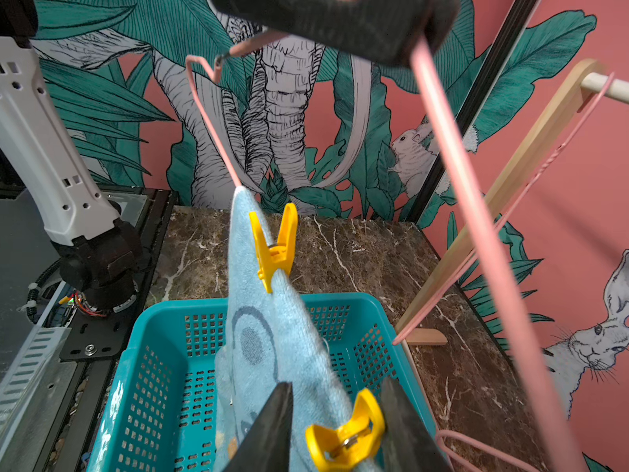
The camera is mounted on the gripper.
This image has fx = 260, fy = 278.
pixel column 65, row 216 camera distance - 327 mm
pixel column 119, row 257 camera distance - 373 mm
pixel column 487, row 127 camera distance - 658 mm
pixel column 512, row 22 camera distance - 578 mm
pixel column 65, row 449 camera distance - 319 mm
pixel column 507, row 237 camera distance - 593 mm
